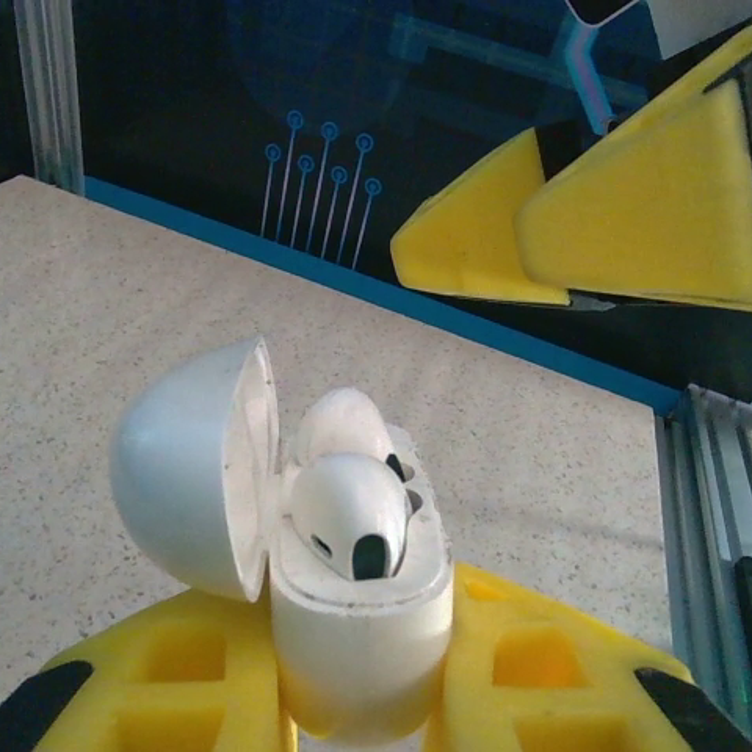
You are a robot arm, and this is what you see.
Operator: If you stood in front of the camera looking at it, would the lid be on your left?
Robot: no
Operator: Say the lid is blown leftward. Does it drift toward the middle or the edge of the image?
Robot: the edge
